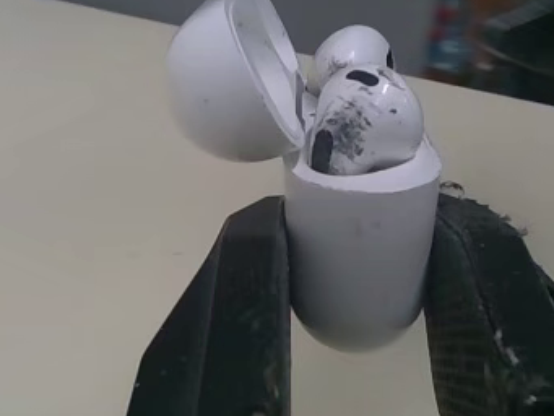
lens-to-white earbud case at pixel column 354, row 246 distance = 76 millimetres.
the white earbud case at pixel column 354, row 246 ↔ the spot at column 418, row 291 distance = 13 millimetres.
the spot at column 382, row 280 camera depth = 79 millimetres.
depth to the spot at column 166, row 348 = 67 millimetres.
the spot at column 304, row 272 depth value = 82 millimetres.
